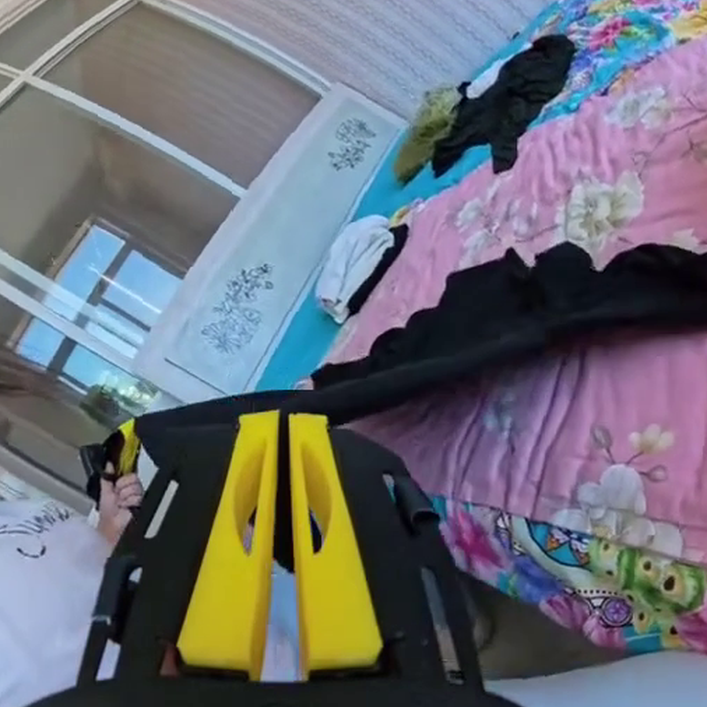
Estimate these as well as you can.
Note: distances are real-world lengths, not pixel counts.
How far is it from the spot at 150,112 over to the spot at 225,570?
2.14 m
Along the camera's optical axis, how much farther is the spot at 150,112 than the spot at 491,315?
1.01 m
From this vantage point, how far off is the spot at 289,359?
1.28 m
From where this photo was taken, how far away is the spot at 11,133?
1.21 m
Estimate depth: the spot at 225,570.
0.06 m
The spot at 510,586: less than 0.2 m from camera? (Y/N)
N
